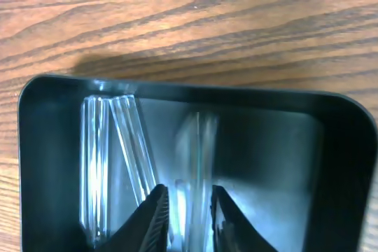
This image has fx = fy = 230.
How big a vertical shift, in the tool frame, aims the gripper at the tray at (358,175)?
0.003 metres up

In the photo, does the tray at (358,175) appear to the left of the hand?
nope

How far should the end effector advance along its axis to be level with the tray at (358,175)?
0.012 metres

